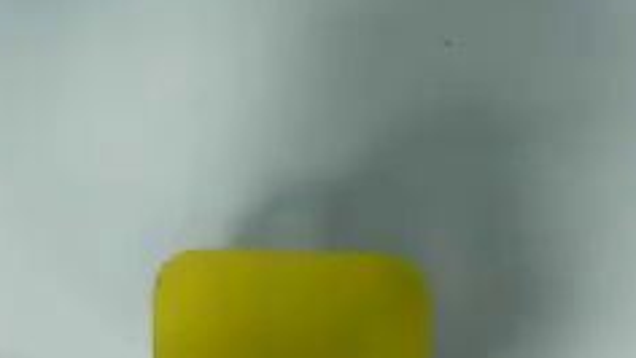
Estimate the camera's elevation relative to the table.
15 cm

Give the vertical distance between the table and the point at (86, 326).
0 cm

